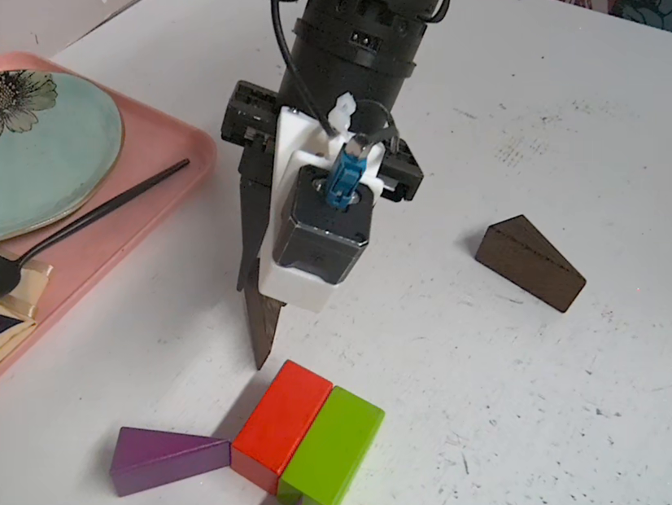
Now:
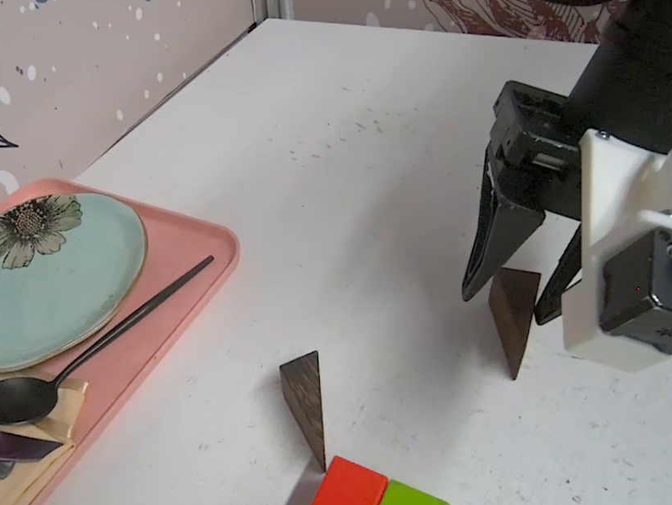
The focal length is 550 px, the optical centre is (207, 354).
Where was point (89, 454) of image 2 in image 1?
[50, 334]
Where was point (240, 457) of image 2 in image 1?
[197, 354]
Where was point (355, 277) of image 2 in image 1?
hidden
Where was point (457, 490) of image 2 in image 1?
[392, 404]
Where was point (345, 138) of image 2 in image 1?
hidden
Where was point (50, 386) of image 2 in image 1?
[14, 265]
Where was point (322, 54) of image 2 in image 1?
out of view
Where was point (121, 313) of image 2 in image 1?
[91, 203]
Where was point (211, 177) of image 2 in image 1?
[194, 79]
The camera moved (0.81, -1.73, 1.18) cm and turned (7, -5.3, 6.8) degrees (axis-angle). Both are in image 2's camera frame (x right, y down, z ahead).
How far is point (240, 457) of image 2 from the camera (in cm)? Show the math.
Same point in image 1: (197, 354)
Lens distortion: small, but non-square pixels can throw off triangulation
Depth by eye ≈ 33.3 cm
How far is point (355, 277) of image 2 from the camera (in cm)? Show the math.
Same point in image 1: hidden, so can't triangulate
Depth by eye ≈ 40.8 cm
